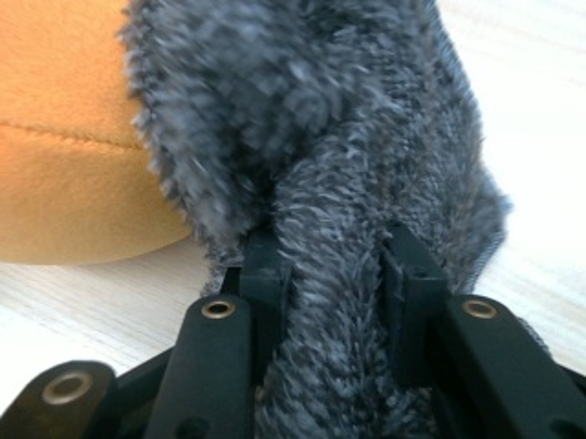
The distance of the grey fur at x=336, y=183 from the spot at pixel x=30, y=42 is about 3 in.
The distance from the camera to the grey fur at x=336, y=183 is 3 in.
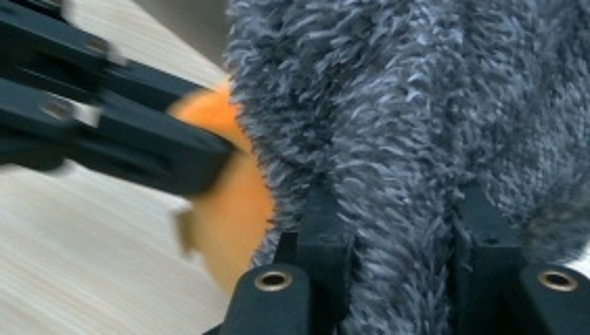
The distance of the grey fur at x=432, y=84 from the spot at pixel x=155, y=93 is about 4 in.
The distance from the camera to the grey fur at x=432, y=84 is 3 in.
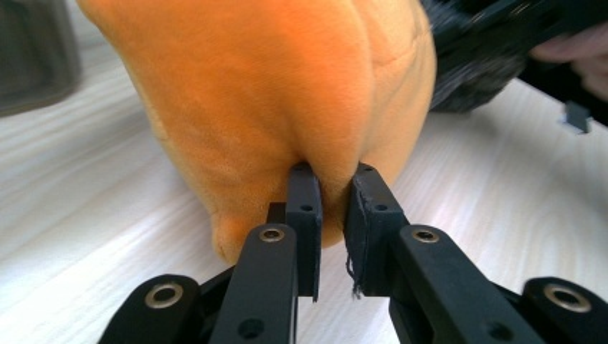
The distance of the spot at pixel x=60, y=317 from the orange plush at x=278, y=108 is about 4 in.
The distance from the camera to the orange plush at x=278, y=108 is 4 in.
